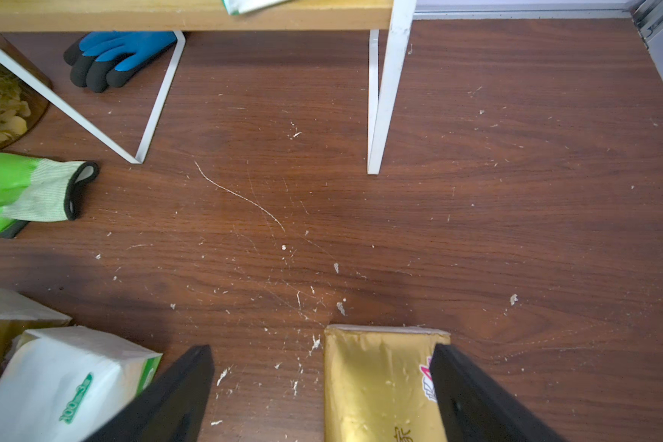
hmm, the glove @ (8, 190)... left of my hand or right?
Left, as far as I can tell.
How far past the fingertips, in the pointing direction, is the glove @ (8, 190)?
Roughly 21.2 cm ahead of the tips.
